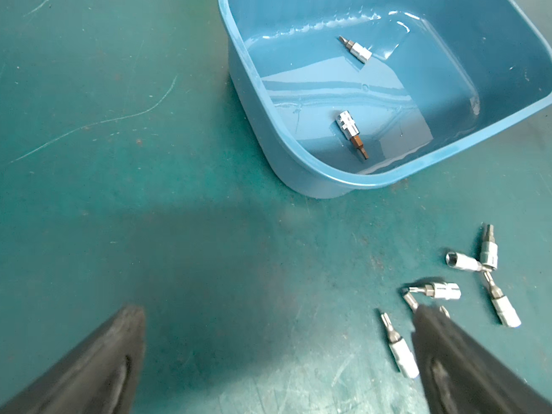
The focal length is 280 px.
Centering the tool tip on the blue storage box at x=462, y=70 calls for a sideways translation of 0.18 metres right.
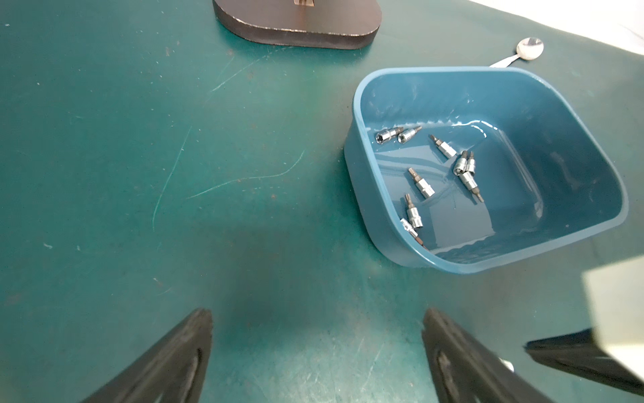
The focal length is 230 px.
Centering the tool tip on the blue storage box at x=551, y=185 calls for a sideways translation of 0.25 metres right.
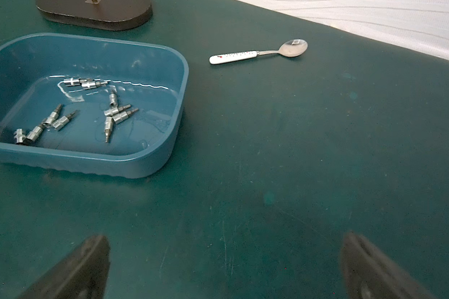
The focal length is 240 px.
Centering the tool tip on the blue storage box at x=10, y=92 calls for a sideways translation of 0.29 metres left.
